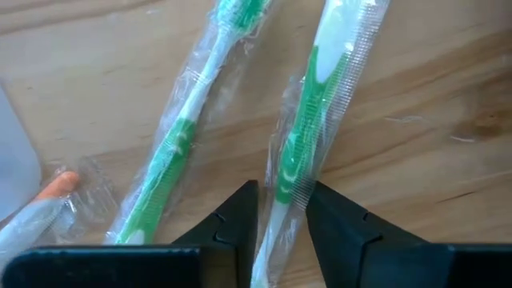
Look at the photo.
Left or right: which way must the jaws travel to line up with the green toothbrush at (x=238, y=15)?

left

